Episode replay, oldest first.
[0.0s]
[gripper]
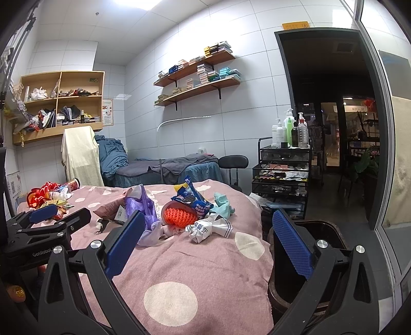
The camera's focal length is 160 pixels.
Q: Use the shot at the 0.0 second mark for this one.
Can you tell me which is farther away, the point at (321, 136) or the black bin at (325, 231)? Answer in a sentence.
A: As for the point at (321, 136) and the black bin at (325, 231), the farther away is the point at (321, 136).
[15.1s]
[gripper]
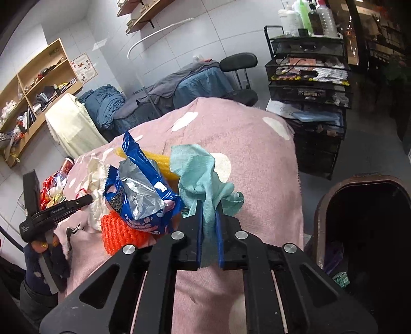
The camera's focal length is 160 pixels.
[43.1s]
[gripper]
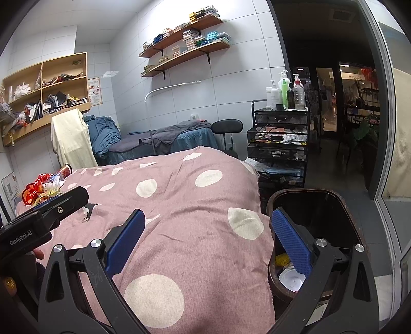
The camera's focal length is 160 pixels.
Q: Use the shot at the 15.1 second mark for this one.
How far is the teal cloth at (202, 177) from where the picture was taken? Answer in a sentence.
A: From the look of it, the teal cloth at (202, 177) is 12.2 cm from the camera.
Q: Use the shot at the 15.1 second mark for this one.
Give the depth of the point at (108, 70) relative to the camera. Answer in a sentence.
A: From the lens, the point at (108, 70) is about 212.7 cm away.
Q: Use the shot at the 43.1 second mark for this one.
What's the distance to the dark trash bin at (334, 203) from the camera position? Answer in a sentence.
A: The camera is separated from the dark trash bin at (334, 203) by 31.2 cm.
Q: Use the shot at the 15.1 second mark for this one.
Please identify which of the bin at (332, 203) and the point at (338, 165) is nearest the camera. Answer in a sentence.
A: Comparing the bin at (332, 203) and the point at (338, 165), the smaller distance from the camera belongs to the bin at (332, 203).
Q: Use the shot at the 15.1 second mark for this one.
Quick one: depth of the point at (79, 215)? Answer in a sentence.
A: Looking through the camera, the point at (79, 215) is about 29.3 cm away.
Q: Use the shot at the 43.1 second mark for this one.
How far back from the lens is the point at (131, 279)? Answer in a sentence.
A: The depth of the point at (131, 279) is 13.6 cm.
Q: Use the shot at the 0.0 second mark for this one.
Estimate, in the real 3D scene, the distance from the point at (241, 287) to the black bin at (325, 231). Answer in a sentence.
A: Between the point at (241, 287) and the black bin at (325, 231), the distance is 34.1 cm.
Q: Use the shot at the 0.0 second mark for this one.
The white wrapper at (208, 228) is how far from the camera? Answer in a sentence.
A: The white wrapper at (208, 228) appears at a camera distance of 27.9 cm.
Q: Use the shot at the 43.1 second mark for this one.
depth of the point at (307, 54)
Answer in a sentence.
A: From where the picture was taken, the point at (307, 54) is about 262.9 cm away.
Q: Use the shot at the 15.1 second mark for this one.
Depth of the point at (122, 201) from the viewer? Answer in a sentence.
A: Seen from the camera, the point at (122, 201) lies at a depth of 12.2 cm.
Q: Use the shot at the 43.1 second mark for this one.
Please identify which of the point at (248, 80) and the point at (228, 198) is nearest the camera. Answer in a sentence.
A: The point at (248, 80) and the point at (228, 198) differ in depth, and the closer of them is the point at (228, 198).
